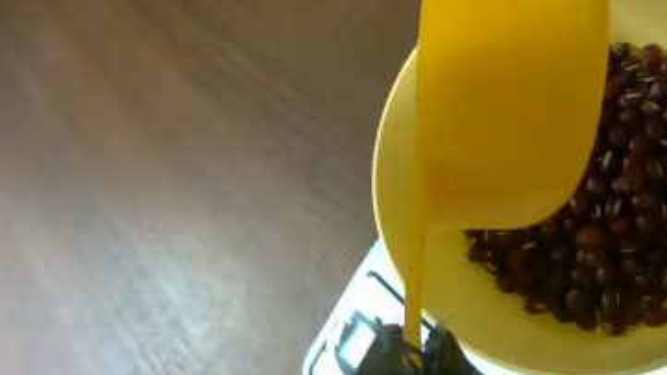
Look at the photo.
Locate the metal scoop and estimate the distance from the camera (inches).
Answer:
This photo doesn't show any metal scoop.
